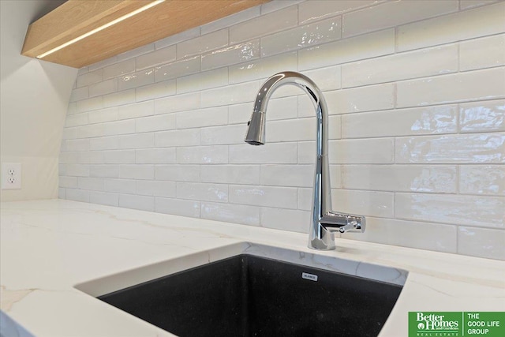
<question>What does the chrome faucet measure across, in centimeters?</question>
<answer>It measures about 17.9 centimetres.</answer>
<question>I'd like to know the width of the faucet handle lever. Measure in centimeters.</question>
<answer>Roughly 4.0 centimetres.</answer>
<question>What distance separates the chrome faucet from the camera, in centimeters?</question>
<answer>The chrome faucet sits about 98.8 centimetres away.</answer>
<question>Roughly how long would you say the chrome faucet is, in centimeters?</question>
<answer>That's around 40.3 centimetres.</answer>
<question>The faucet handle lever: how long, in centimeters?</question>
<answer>Best guess, 9.5 centimetres.</answer>
